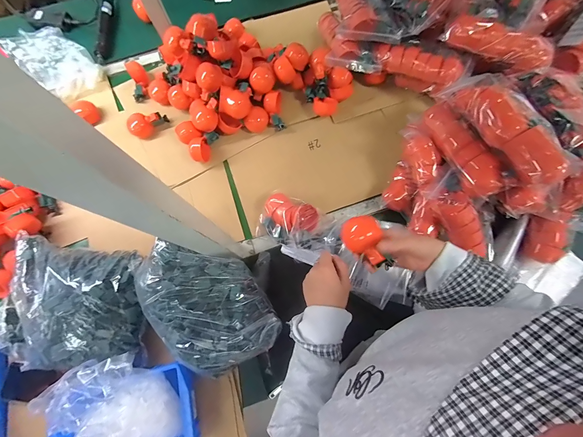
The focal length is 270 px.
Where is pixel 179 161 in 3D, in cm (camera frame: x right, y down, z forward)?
(-30.4, -15.5, 72.1)

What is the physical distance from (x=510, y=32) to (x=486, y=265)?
553 millimetres

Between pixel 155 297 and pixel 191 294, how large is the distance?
2.52 inches

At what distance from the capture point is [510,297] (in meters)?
0.388

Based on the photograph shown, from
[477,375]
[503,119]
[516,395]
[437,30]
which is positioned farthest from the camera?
[437,30]

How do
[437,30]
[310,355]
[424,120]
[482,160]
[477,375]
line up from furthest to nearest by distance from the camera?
[437,30]
[424,120]
[482,160]
[310,355]
[477,375]

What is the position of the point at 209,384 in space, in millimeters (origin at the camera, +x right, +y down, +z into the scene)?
(-174, 352, 565)

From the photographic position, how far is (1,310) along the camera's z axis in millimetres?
588

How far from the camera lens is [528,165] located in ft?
1.477

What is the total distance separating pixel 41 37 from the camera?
2.632 feet

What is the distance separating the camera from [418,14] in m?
0.608

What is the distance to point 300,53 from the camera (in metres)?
0.659

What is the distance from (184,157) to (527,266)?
0.891 metres

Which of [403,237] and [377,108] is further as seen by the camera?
[377,108]

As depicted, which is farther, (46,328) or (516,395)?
(46,328)

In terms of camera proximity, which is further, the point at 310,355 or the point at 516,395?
the point at 310,355

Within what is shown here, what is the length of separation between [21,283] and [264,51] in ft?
2.619

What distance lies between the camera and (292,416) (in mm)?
365

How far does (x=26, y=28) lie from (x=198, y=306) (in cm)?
106.1

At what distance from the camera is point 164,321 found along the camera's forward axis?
1.520 ft

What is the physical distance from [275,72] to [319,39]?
7.68 inches

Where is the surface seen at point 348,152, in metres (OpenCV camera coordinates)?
(0.151, -0.175, 0.708)

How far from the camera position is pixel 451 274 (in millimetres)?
413
